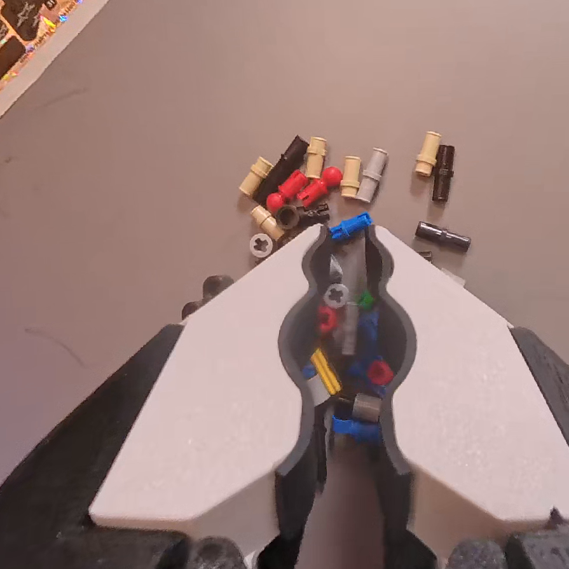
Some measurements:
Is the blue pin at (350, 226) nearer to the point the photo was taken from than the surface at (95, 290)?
Yep
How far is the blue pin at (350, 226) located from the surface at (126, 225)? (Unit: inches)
3 in
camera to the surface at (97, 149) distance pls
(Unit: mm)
178 mm
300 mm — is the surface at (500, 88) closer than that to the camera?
Yep
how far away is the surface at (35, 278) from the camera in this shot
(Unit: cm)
19 cm
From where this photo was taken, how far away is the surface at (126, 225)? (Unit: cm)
18 cm
